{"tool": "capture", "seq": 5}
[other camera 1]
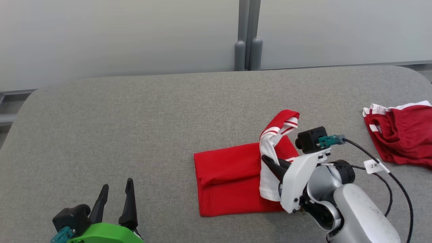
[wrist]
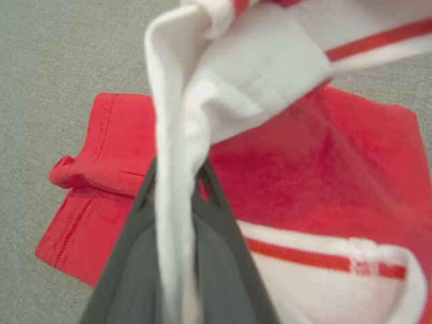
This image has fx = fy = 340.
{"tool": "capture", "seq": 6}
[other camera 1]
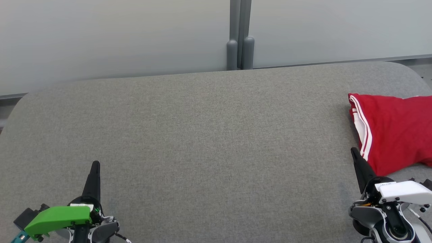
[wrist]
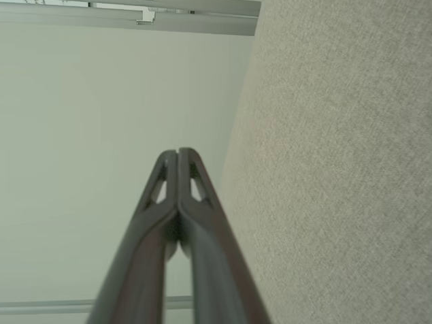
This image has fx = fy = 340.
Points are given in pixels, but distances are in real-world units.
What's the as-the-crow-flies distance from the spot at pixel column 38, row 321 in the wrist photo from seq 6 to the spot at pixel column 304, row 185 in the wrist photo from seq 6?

40.6 in

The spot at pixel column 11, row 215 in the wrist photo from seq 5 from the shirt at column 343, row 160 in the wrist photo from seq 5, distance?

9.5 in

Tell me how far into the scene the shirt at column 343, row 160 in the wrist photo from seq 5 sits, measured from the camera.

8.2 in

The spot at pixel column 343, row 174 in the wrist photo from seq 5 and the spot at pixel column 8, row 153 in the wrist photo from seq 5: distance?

10.4 in

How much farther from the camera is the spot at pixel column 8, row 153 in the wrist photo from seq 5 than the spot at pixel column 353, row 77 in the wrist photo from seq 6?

2.4 in

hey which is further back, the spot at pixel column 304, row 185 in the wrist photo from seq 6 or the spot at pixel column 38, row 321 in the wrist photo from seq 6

the spot at pixel column 38, row 321 in the wrist photo from seq 6

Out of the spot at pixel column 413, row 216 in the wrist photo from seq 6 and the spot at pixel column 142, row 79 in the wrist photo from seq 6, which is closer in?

the spot at pixel column 413, row 216 in the wrist photo from seq 6

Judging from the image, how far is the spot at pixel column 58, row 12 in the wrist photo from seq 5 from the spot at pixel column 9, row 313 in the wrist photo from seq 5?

12.0 in

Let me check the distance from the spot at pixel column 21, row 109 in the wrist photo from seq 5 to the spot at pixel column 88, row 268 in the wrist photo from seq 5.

6.8 in

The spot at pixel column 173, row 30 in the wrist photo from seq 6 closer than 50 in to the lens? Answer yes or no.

yes

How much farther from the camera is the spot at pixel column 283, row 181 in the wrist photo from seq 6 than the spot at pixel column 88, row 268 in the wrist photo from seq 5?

3.2 in

